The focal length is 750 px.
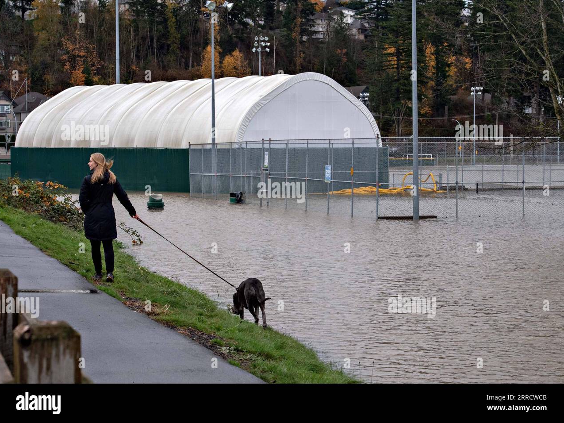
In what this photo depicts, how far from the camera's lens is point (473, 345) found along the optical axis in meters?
8.60

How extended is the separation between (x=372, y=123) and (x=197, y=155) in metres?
10.8

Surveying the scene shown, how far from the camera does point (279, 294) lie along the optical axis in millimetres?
11695

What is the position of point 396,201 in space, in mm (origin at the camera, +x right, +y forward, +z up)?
(5084, 33473, 443)

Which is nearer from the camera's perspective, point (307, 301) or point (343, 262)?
point (307, 301)

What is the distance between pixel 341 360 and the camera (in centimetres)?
790

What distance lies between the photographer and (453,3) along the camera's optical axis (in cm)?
1705

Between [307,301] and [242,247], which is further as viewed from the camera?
[242,247]

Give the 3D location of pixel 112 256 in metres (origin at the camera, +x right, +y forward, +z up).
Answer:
(-2.48, 10.98, -0.66)

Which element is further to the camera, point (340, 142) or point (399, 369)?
point (340, 142)

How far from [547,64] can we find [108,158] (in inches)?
1181

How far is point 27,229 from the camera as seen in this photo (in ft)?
51.6

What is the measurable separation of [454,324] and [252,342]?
10.2 feet

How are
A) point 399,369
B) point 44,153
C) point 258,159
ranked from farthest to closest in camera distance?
1. point 44,153
2. point 258,159
3. point 399,369

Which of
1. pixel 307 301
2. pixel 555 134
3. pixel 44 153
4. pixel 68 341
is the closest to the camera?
pixel 68 341

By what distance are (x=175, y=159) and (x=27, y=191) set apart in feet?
60.5

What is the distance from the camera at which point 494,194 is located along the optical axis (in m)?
38.7

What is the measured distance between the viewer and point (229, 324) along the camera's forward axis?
890cm

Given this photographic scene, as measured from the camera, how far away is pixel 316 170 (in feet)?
119

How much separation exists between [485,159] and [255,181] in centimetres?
2937

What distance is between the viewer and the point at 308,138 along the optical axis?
40.3 m

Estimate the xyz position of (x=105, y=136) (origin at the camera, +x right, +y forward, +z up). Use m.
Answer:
(-10.35, 44.18, 4.38)

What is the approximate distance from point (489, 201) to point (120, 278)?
82.4 ft
